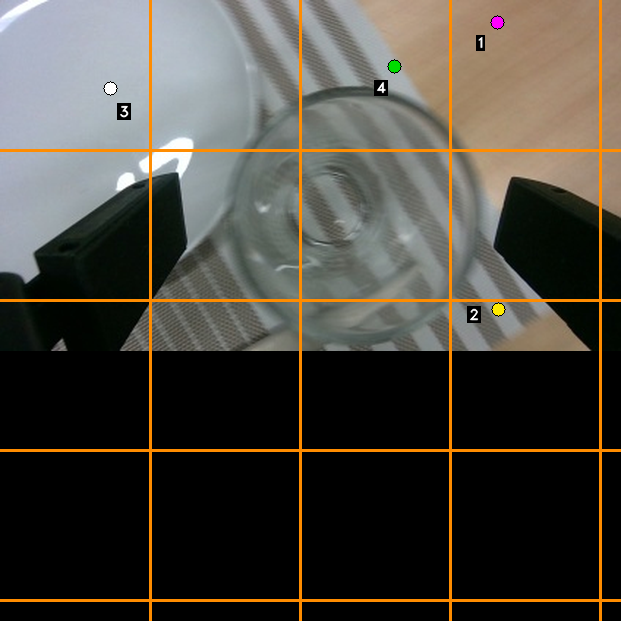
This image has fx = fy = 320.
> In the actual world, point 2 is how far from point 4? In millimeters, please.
Around 156 millimetres
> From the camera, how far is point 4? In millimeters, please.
Around 194 millimetres
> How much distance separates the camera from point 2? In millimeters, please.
Around 183 millimetres
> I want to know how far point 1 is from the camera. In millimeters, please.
Around 197 millimetres
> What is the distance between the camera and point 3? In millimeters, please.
Around 189 millimetres
